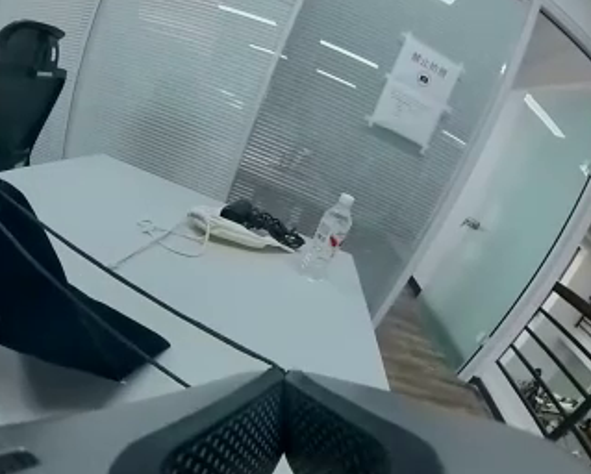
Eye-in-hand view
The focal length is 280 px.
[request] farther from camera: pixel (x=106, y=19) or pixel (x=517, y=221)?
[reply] pixel (x=517, y=221)
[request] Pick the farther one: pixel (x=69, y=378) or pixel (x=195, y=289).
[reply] pixel (x=195, y=289)
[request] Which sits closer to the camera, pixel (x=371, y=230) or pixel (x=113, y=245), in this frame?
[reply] pixel (x=113, y=245)
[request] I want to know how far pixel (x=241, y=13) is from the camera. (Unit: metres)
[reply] 1.112 metres
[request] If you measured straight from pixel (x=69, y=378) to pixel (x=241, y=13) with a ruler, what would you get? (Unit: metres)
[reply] 1.499 metres
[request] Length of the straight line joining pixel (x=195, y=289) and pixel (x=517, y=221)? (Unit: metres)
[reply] 2.178 metres
